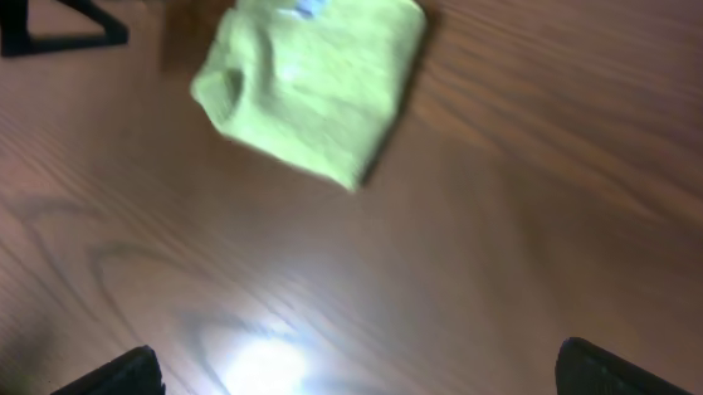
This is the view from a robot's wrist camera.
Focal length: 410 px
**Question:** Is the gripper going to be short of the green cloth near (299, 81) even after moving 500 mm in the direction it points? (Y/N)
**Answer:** N

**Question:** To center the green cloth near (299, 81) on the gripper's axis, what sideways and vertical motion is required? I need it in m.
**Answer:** 0.036 m to the left; 0.044 m up

